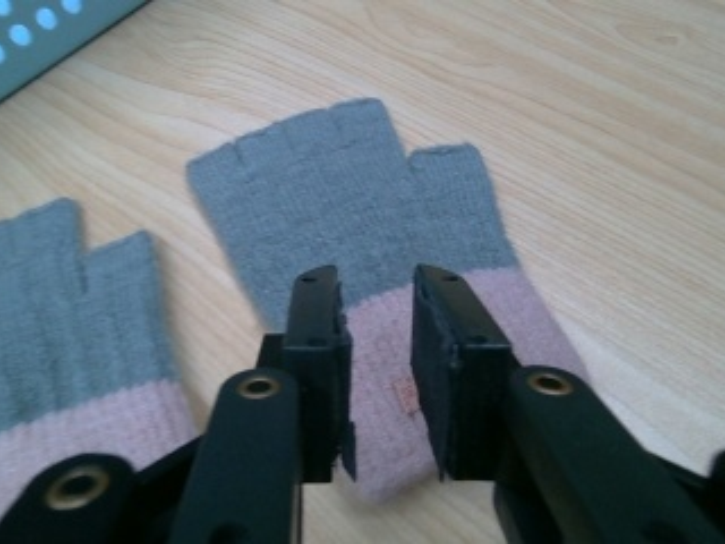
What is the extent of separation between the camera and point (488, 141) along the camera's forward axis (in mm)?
213

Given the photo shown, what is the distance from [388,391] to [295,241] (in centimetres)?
6.6

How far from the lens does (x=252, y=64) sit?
242 mm

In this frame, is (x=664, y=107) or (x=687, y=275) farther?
(x=664, y=107)

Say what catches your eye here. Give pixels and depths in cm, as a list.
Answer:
- light blue perforated basket (3,46): 22.0 cm

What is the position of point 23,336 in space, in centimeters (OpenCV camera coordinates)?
(-11.8, 2.3, 16.4)

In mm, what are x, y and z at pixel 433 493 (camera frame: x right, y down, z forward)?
(21, 65, 146)

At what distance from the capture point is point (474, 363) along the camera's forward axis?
2.90 inches

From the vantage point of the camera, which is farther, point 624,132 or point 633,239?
point 624,132

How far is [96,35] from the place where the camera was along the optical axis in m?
0.252

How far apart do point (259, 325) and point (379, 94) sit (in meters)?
0.124

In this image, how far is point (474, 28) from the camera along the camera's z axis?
25.0 cm

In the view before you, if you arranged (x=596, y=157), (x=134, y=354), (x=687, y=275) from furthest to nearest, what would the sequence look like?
1. (x=596, y=157)
2. (x=687, y=275)
3. (x=134, y=354)

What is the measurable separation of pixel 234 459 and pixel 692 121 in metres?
0.237

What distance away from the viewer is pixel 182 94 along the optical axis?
0.233m

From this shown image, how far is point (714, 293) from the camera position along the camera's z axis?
17.7 centimetres

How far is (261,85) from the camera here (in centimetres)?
23.4

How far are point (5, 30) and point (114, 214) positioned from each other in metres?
0.109
